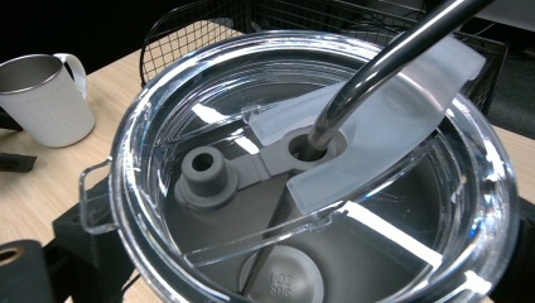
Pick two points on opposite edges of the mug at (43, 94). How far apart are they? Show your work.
Physical span ≈ 12.6 cm
Opposite edges: (35, 54), (55, 147)
Span in the image = √((55 − 35)² + (147 − 54)²) = 95 px
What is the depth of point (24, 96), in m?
0.322
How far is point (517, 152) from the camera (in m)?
0.383
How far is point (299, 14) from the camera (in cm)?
170.2
